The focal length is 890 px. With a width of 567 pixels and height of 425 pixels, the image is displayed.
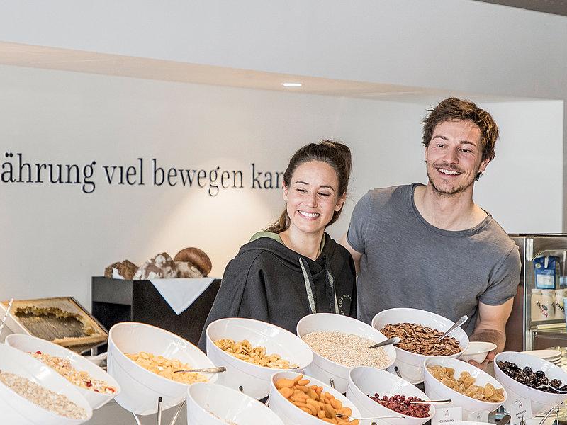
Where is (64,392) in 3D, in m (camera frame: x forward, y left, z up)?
(1.50, 0.36, -0.30)

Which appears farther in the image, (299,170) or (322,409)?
(299,170)

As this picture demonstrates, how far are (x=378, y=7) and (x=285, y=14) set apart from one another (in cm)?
49

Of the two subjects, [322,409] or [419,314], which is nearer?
[322,409]

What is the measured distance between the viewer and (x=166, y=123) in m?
4.22

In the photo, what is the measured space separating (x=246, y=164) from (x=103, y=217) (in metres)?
0.82

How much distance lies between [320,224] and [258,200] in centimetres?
233

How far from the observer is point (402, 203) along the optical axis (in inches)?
112

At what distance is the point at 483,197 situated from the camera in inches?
192

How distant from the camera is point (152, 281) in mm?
3817

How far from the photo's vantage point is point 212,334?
187cm

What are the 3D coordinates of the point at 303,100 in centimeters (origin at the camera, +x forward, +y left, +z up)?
(465, -11, 58)

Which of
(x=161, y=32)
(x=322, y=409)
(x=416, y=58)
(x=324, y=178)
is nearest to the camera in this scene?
(x=322, y=409)

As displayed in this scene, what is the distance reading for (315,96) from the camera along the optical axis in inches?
185

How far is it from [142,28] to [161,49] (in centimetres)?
11

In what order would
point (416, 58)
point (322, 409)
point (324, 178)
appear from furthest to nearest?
point (416, 58), point (324, 178), point (322, 409)

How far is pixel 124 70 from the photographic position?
12.3 ft

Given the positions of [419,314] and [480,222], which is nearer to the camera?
[419,314]

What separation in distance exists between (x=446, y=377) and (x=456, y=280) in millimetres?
774

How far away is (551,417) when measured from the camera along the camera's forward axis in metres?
2.31

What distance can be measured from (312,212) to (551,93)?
266 cm

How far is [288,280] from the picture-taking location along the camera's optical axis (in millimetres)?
2250

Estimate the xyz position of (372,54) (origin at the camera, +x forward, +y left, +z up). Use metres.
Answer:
(3.96, -0.39, 0.70)
